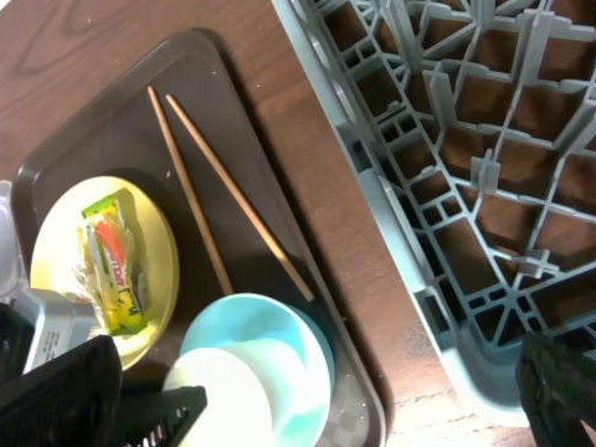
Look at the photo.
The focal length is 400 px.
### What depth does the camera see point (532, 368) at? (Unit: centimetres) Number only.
8.4

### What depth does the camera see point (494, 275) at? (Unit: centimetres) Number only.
25.7

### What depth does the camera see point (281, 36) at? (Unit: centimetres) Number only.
34.7

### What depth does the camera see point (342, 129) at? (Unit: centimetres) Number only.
21.5

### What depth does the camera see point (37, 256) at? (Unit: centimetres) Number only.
41.9

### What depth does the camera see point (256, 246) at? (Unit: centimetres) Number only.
33.7

